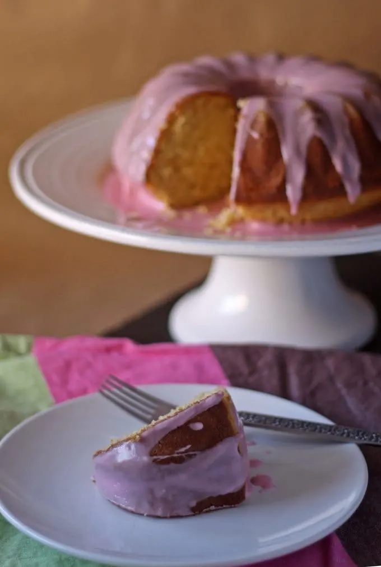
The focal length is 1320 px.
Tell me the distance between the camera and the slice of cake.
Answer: 26.0 inches
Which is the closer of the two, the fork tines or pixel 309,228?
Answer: the fork tines
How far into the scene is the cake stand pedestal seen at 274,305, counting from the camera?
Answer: 37.4 inches
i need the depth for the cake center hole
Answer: 38.7 inches
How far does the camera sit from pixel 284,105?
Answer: 35.8 inches
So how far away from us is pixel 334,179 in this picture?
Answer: 35.3 inches
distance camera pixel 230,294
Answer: 38.2 inches
